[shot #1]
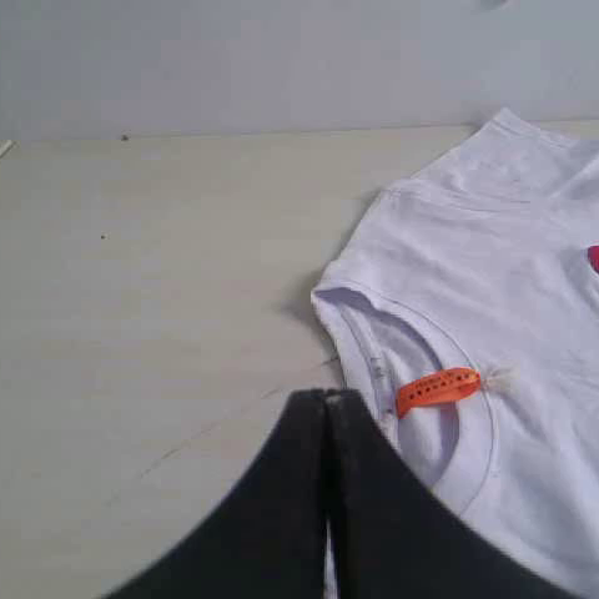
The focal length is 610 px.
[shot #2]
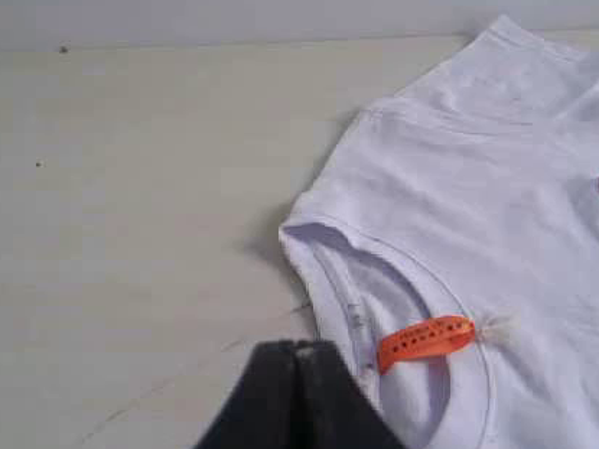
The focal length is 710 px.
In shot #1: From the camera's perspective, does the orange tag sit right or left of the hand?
right
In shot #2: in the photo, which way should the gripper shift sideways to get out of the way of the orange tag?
left
